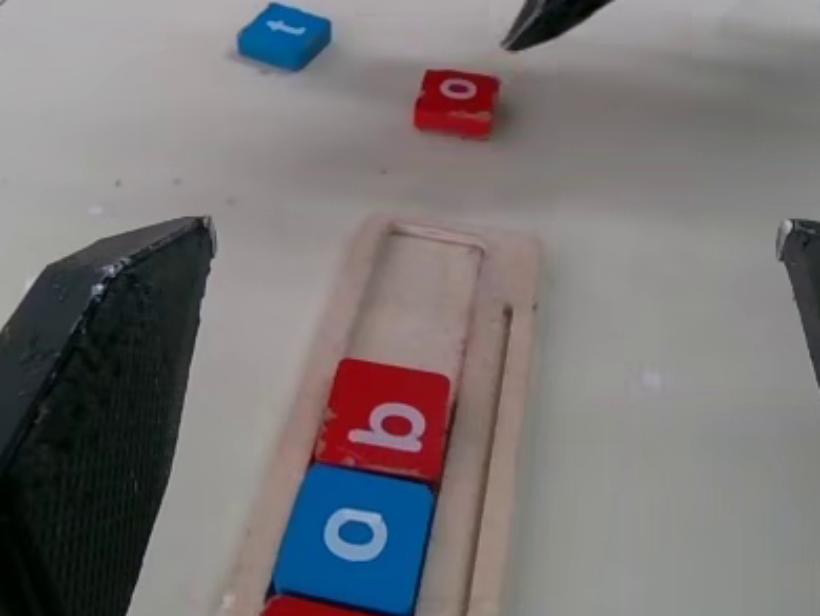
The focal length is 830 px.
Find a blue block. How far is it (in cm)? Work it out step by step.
Location: (354, 541)
Endpoints: (289, 524), (424, 555)
Apparent size = √((424 - 289)² + (555 - 524)²) = 139 px
Physical size ≈ 3.1 cm
Distance from the camera = focal length × physical size / apparent size = 830 × 3.1 / 139 = 18.5 cm
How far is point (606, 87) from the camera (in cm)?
34.2
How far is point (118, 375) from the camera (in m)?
0.073
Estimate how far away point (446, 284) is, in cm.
24.8
